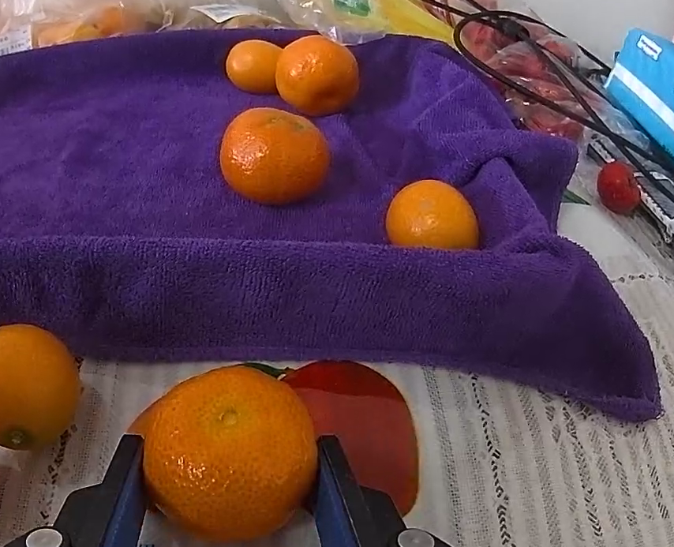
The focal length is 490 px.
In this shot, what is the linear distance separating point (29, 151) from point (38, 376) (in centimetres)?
16.9

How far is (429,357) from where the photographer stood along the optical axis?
146mm

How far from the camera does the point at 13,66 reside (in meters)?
0.251

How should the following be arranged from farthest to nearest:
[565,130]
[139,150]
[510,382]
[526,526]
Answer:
[565,130] > [139,150] > [510,382] > [526,526]

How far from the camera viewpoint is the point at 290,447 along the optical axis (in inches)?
3.91

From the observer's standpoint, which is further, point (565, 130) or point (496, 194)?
point (565, 130)

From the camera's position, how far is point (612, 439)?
13.7 centimetres

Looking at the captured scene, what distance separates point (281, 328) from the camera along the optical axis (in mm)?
137

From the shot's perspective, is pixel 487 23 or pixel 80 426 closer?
pixel 80 426

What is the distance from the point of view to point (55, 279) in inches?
4.73

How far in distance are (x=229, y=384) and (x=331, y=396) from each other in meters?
0.041

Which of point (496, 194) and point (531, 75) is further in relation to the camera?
point (531, 75)

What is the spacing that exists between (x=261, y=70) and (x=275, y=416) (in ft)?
0.701

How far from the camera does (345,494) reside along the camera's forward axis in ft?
0.292

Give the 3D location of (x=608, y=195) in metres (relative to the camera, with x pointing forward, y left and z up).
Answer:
(0.233, -0.150, 0.045)

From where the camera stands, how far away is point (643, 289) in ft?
0.624

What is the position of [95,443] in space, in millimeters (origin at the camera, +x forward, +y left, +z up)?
(117, 66, -47)

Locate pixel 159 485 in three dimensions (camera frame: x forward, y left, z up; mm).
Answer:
(92, 37, -45)

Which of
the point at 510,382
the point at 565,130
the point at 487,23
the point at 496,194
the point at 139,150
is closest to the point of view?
the point at 510,382

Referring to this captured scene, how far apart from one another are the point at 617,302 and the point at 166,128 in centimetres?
21.8

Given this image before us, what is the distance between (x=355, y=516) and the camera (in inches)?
3.24

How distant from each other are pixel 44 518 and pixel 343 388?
93 millimetres

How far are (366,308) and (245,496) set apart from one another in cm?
6.2
